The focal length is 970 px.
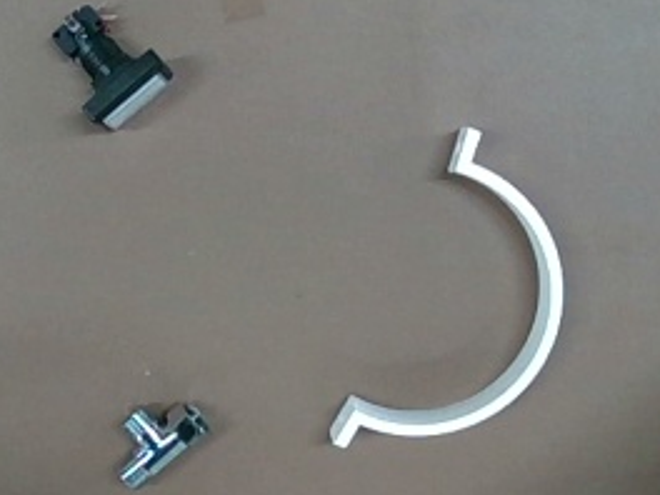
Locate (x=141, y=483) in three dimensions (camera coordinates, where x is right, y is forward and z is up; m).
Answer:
(-0.113, 0.567, -0.142)

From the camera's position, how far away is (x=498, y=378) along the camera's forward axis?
57.5 cm

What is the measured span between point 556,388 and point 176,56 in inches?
11.50

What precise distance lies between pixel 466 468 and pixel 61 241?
0.273m

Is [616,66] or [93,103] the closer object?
[93,103]

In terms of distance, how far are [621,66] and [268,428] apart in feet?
0.944

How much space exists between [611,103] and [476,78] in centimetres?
7.8

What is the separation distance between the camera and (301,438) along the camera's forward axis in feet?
1.875

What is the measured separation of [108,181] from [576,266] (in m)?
0.273

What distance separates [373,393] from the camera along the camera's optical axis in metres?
0.572

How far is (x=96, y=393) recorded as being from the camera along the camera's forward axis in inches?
22.06

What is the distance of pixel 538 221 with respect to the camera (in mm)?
554

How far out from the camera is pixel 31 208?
0.547m

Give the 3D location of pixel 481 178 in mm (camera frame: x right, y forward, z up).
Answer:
(83, 551, 38)

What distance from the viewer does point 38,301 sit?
553 mm

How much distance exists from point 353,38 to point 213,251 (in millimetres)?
143

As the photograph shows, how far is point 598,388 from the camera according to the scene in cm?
58.1

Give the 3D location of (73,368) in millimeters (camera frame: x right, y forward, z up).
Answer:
(-151, 558, -72)

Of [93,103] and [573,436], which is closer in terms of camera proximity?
[93,103]

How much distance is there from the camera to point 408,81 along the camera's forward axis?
1.825 feet

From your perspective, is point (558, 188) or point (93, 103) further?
point (558, 188)
